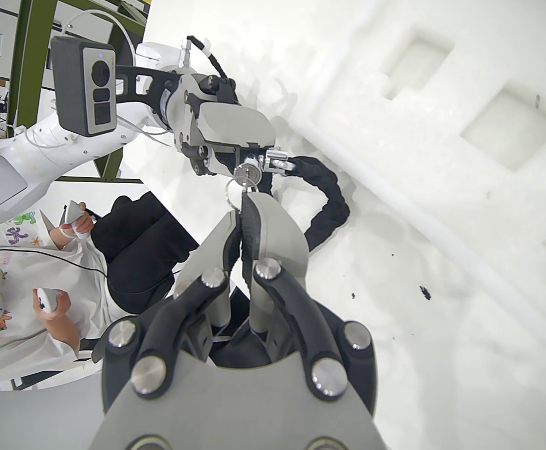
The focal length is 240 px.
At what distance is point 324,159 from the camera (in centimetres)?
28.8

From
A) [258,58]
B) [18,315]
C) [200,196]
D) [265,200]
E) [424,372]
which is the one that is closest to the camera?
[265,200]

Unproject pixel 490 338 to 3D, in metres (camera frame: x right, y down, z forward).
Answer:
(0.200, 0.105, 0.227)

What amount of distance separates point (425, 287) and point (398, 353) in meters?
0.09

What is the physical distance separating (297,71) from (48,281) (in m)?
0.90

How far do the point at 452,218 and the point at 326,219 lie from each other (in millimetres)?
116

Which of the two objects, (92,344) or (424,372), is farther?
(92,344)

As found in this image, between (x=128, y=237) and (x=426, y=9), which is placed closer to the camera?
(x=426, y=9)

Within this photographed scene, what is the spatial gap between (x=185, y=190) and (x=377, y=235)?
349 mm

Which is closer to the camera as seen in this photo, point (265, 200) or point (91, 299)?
point (265, 200)

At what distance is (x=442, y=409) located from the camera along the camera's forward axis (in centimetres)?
25.7

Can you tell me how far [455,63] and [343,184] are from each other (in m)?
0.14

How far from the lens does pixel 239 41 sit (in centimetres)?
33.2

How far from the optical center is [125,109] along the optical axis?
0.897 ft

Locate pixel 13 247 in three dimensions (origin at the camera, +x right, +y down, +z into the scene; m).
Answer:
(-0.796, 0.074, 0.629)

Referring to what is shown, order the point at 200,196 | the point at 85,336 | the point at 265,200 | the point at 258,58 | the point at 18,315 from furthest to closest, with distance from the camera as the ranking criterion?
the point at 85,336 > the point at 18,315 > the point at 200,196 > the point at 258,58 > the point at 265,200

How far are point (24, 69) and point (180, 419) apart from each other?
1000 mm

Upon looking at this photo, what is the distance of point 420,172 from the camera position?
0.691 ft

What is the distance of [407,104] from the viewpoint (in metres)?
0.21

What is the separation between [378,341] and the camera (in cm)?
28.8

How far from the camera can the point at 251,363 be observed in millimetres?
705

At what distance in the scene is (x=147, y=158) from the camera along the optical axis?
522 millimetres

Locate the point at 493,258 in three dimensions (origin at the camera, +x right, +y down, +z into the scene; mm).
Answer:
(169, 26, 190)
